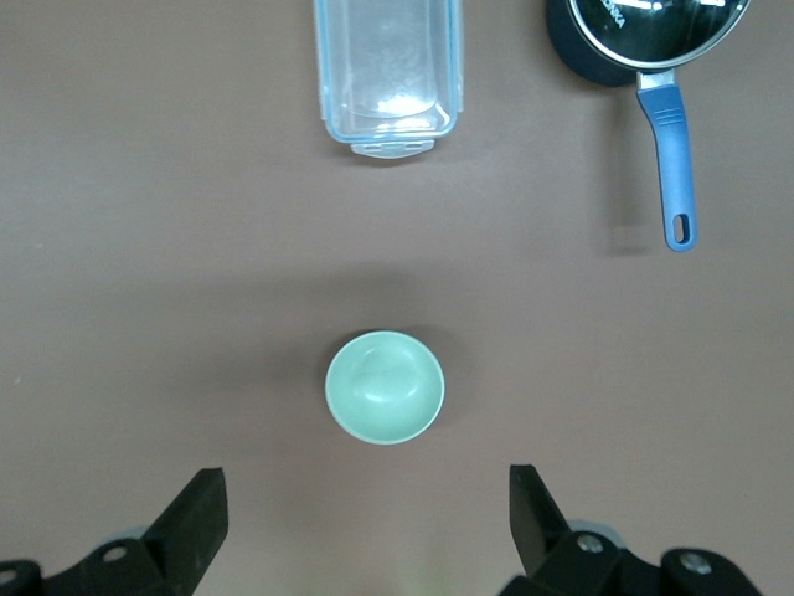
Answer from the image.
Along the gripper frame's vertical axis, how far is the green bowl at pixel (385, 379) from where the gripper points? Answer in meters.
down by 0.09 meters
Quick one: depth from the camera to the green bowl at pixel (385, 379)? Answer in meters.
approx. 0.59 meters
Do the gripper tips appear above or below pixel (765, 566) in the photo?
above
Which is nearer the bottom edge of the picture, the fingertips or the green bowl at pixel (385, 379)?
the fingertips
